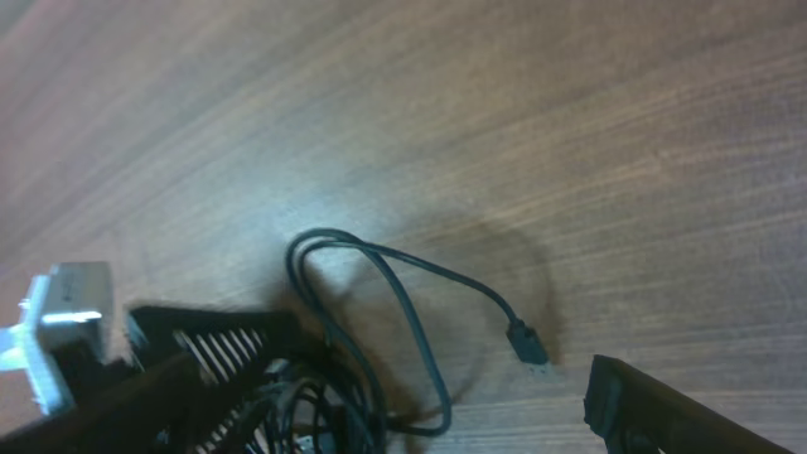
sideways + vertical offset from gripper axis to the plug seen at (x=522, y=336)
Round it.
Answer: right 6 centimeters, down 5 centimeters
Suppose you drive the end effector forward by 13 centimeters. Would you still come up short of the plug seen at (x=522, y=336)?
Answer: no
